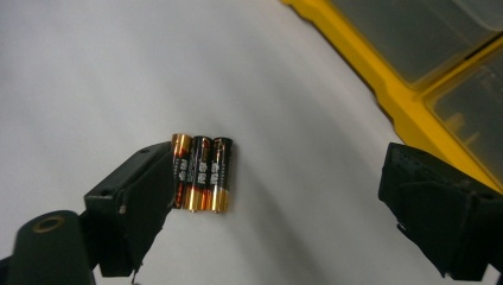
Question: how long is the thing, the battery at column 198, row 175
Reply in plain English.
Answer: Based on the photo, the length of the battery at column 198, row 175 is estimated at 1.9 inches.

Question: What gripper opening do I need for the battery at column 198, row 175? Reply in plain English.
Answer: Edge to edge, the battery at column 198, row 175 spans 0.5 inches.

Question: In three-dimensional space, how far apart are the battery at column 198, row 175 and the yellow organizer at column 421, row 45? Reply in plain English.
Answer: The direct distance between the battery at column 198, row 175 and the yellow organizer at column 421, row 45 works out to 6.2 inches.

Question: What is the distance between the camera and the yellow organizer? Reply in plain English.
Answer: The camera sees the yellow organizer at a depth of 6.0 inches.

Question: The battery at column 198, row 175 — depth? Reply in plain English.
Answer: From the lens, the battery at column 198, row 175 is about 6.6 inches away.

